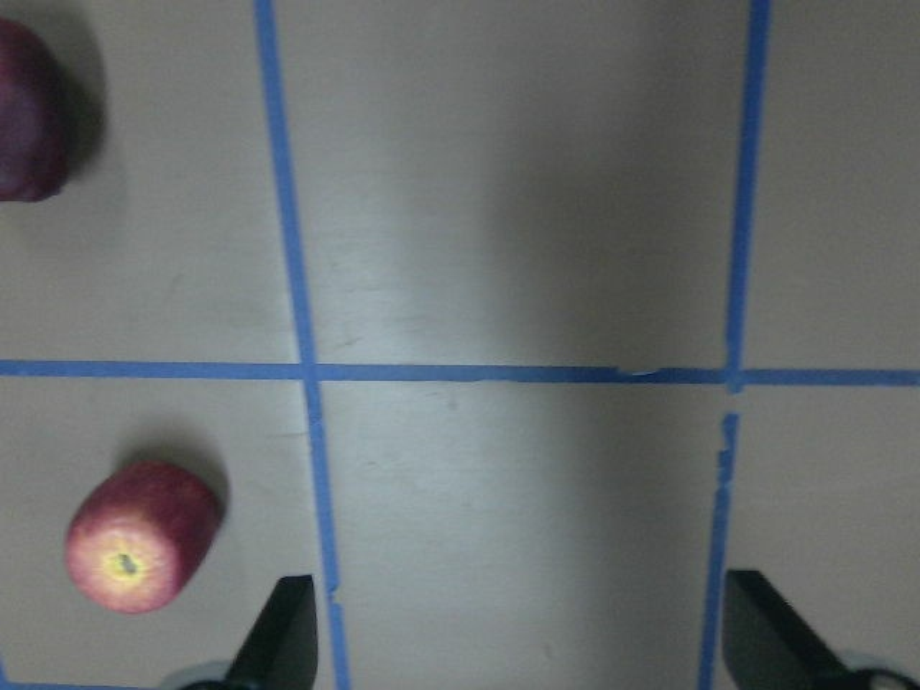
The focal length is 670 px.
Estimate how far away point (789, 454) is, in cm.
38.8
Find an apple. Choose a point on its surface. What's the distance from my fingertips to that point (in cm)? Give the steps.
Where the fingertips would meet: at (515, 586), depth ≈ 16.0 cm
Apple: at (141, 532), depth ≈ 35.5 cm
Forward = object depth - fingertip depth = 35.5 - 16.0 = 19.5 cm
Right of the fingertips ≈ -18.4 cm
Down from the fingertips ≈ 4.1 cm
Straight-line distance = sqrt(forward^2 + right^2 + down^2) = sqrt(19.5^2 + (-18.4)^2 + 4.1^2) = 27.1 cm
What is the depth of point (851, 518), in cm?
40.0
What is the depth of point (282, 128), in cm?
33.6
